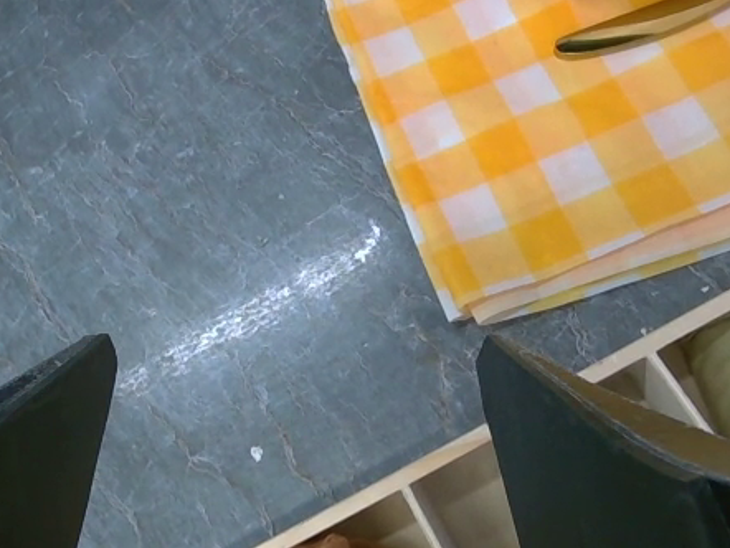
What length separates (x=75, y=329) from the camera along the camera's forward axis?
1.171 ft

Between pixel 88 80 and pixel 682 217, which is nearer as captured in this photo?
pixel 682 217

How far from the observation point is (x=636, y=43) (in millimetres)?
331

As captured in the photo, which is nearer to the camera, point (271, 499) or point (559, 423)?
point (559, 423)

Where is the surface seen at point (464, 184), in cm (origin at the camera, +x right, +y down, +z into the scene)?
(4.9, -4.5, 32.7)

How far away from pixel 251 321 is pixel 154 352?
0.058 m

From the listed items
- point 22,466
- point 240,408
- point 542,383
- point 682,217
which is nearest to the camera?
point 22,466

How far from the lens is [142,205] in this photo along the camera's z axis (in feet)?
1.202

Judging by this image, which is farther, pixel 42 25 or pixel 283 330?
pixel 42 25

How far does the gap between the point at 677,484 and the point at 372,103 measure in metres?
0.294

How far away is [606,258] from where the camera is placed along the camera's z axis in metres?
0.310

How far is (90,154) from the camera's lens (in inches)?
14.99

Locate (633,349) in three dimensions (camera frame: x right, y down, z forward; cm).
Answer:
(10.2, 2.9, 25.9)

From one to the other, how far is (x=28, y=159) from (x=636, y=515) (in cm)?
40.5

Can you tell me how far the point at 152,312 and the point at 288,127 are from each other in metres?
0.128

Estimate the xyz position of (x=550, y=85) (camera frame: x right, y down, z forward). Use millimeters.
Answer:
(93, -95, 333)

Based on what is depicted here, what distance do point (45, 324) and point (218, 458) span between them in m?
0.134

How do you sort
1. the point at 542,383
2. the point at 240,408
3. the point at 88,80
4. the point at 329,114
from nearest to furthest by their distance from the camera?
the point at 542,383 → the point at 240,408 → the point at 329,114 → the point at 88,80

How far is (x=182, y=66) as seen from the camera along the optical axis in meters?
0.382

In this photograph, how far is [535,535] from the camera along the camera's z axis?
0.120 meters

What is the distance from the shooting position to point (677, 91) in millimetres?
322

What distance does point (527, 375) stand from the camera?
124mm

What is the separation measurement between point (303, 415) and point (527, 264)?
13.2 centimetres
